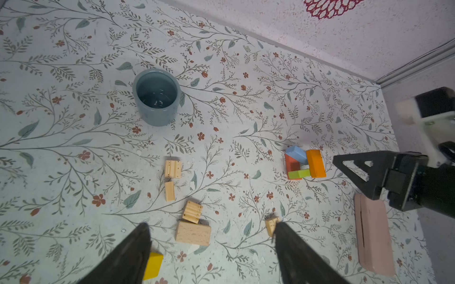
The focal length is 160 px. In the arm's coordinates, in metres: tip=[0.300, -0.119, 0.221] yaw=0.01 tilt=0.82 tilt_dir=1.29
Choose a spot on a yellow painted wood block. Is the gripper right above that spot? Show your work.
Yellow painted wood block: pixel (152, 265)
Where the gripper would land: (177, 207)
Gap right in the image ≈ -0.033 m
Gap up in the image ≈ -0.079 m
Image right, in the arm's axes = (cos(yaw), sin(yaw)) = (cos(0.01), sin(0.01)) = (1.000, 0.010)
Image up, in the arm's axes = (-sin(yaw), cos(yaw)) = (-0.010, 1.000)
Move = gap right · image right + gap up · image up = -0.033 · (1.000, 0.010) + (-0.079) · (-0.010, 1.000) = (-0.032, -0.079) m
Goal = tip + move = (0.300, -0.119) + (-0.032, -0.079) = (0.268, -0.198) m
Length of the move = √((-0.032)² + (-0.079)²) = 0.085 m
Lined up (within 0.02 m)? 0.085 ≥ 0.02, so no
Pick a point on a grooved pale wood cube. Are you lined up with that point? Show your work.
Grooved pale wood cube: pixel (192, 211)
Where the gripper would land: (177, 207)
Gap right in the image ≈ 0.027 m
Gap up in the image ≈ -0.007 m
Image right, in the arm's axes = (cos(yaw), sin(yaw)) = (cos(0.01), sin(0.01)) = (1.000, 0.010)
Image up, in the arm's axes = (-sin(yaw), cos(yaw)) = (-0.010, 1.000)
Move = gap right · image right + gap up · image up = 0.027 · (1.000, 0.010) + (-0.007) · (-0.010, 1.000) = (0.027, -0.007) m
Goal = tip + move = (0.300, -0.119) + (0.027, -0.007) = (0.327, -0.126) m
Length of the move = √(0.027² + (-0.007)²) = 0.028 m
Lined up (within 0.02 m)? 0.028 ≥ 0.02, so no
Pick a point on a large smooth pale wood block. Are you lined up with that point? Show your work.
Large smooth pale wood block: pixel (193, 232)
Where the gripper would land: (177, 207)
Gap right in the image ≈ 0.030 m
Gap up in the image ≈ -0.038 m
Image right, in the arm's axes = (cos(yaw), sin(yaw)) = (cos(0.01), sin(0.01)) = (1.000, 0.010)
Image up, in the arm's axes = (-sin(yaw), cos(yaw)) = (-0.010, 1.000)
Move = gap right · image right + gap up · image up = 0.030 · (1.000, 0.010) + (-0.038) · (-0.010, 1.000) = (0.030, -0.038) m
Goal = tip + move = (0.300, -0.119) + (0.030, -0.038) = (0.330, -0.157) m
Length of the move = √(0.030² + (-0.038)²) = 0.048 m
Lined up (within 0.02 m)? 0.048 ≥ 0.02, so no
